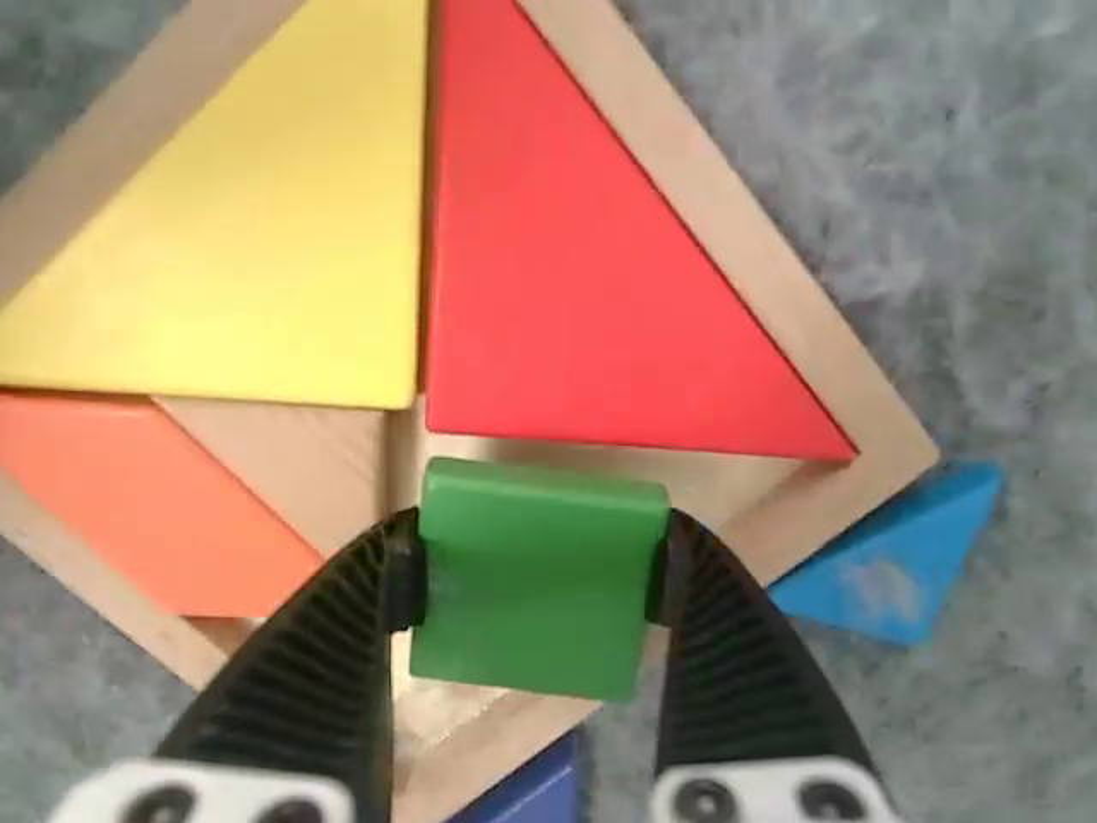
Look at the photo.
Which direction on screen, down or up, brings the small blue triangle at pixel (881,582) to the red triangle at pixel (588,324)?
up
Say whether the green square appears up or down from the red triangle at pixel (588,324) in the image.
down
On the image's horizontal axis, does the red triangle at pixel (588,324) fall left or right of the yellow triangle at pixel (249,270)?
right
